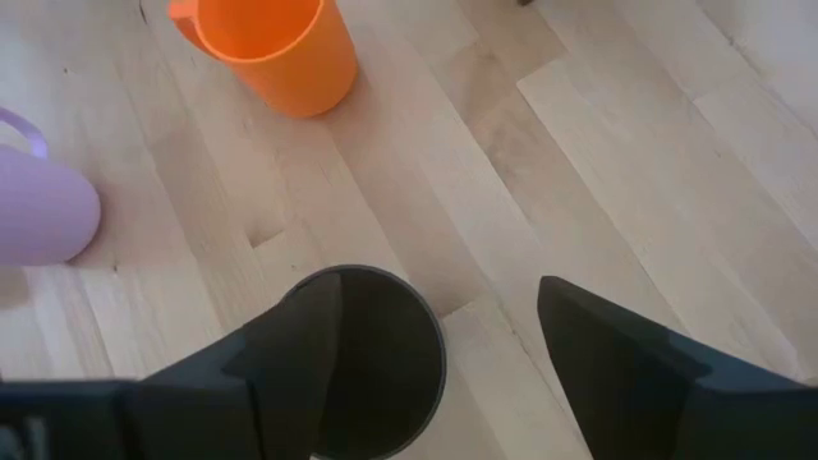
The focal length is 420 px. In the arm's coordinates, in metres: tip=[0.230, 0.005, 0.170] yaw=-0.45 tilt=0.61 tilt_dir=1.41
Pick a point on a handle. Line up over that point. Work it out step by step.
Handle: pixel (27, 125)
Where the gripper would land: (476, 315)
Error right in the image ≈ -0.341 m
Error up in the image ≈ 0.142 m
Image right, in the arm's axes = (cos(yaw), sin(yaw)) = (cos(-0.45), sin(-0.45)) = (0.900, -0.435)
Image up, in the arm's axes = (-sin(yaw), cos(yaw)) = (0.435, 0.900)
Move = error right × image right + error up × image up = -0.341 × (0.900, -0.435) + 0.142 × (0.435, 0.900) = (-0.245, 0.276) m
Target = tip + move = (0.230, 0.005) + (-0.245, 0.276) = (-0.015, 0.281) m
Distance to move = √((-0.245)² + 0.276²) = 0.369 m
Lined up before the move (within 0.02 m)? 0.369 ≥ 0.02, so no
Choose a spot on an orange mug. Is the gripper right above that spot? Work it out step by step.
Orange mug: pixel (304, 49)
Where the gripper would land: (476, 315)
Error right in the image ≈ -0.092 m
Error up in the image ≈ 0.151 m
Image right, in the arm's axes = (cos(yaw), sin(yaw)) = (cos(-0.45), sin(-0.45)) = (0.900, -0.435)
Image up, in the arm's axes = (-sin(yaw), cos(yaw)) = (0.435, 0.900)
Move = error right × image right + error up × image up = -0.092 × (0.900, -0.435) + 0.151 × (0.435, 0.900) = (-0.017, 0.176) m
Target = tip + move = (0.230, 0.005) + (-0.017, 0.176) = (0.213, 0.181) m
Distance to move = √((-0.017)² + 0.176²) = 0.177 m
Lined up (within 0.02 m)? 0.177 ≥ 0.02, so no
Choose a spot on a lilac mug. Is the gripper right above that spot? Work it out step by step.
Lilac mug: pixel (49, 198)
Where the gripper would land: (476, 315)
Error right in the image ≈ -0.293 m
Error up in the image ≈ 0.077 m
Image right, in the arm's axes = (cos(yaw), sin(yaw)) = (cos(-0.45), sin(-0.45)) = (0.900, -0.435)
Image up, in the arm's axes = (-sin(yaw), cos(yaw)) = (0.435, 0.900)
Move = error right × image right + error up × image up = -0.293 × (0.900, -0.435) + 0.077 × (0.435, 0.900) = (-0.230, 0.197) m
Target = tip + move = (0.230, 0.005) + (-0.230, 0.197) = (0.000, 0.202) m
Distance to move = √((-0.230)² + 0.197²) = 0.303 m
Lined up (within 0.02 m)? 0.303 ≥ 0.02, so no
